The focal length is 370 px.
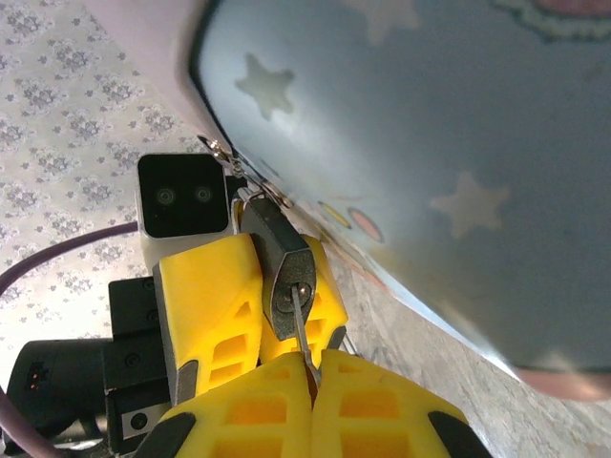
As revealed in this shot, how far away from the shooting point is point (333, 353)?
0.288ft

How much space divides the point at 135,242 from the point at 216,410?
2.333ft

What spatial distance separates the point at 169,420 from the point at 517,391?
0.653 ft

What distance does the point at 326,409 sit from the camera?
6.4 centimetres

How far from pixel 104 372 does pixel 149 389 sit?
19 mm

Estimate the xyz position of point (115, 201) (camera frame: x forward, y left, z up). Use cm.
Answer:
(68.4, 35.4, 5.1)

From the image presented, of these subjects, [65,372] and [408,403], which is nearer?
[408,403]

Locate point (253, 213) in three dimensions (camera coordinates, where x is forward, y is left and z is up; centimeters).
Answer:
(10.7, 1.5, 0.5)

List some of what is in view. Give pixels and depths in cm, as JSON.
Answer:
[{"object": "key", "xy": [301, 331], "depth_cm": 9.5}, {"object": "padlock", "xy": [286, 272], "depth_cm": 9.7}]

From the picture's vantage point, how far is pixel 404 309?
1.151 ft

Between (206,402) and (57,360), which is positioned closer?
(206,402)

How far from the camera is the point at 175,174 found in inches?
7.12

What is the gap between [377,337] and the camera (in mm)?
448

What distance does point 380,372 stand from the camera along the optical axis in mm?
77

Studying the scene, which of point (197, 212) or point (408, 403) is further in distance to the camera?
point (197, 212)

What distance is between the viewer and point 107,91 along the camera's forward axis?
25.55 inches

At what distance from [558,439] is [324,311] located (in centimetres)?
14.2

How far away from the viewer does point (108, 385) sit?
14.5 centimetres
